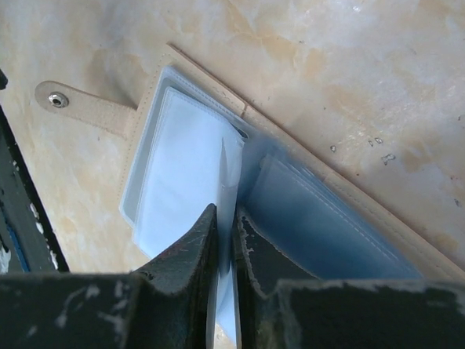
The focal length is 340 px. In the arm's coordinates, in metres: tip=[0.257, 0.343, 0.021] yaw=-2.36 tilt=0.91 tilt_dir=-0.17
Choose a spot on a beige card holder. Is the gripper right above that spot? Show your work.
Beige card holder: at (113, 117)
Spot straight below the gripper: (234, 206)
Offset right in the picture ≈ -0.086 m
Offset up in the picture ≈ 0.037 m
Picture right, in the arm's axes = (cos(yaw), sin(yaw)) = (cos(-2.36), sin(-2.36)) = (-0.710, -0.704)
Picture up, in the arm's axes = (-sin(yaw), cos(yaw)) = (0.704, -0.710)
Move = offset right × picture right + offset up × picture up = -0.086 × (-0.710, -0.704) + 0.037 × (0.704, -0.710) = (0.087, 0.034) m
Goal = tip + move = (0.257, 0.343) + (0.087, 0.034) = (0.344, 0.377) m
Length of the move = √(0.087² + 0.034²) = 0.093 m
Lined up (within 0.02 m)? 0.093 ≥ 0.02, so no
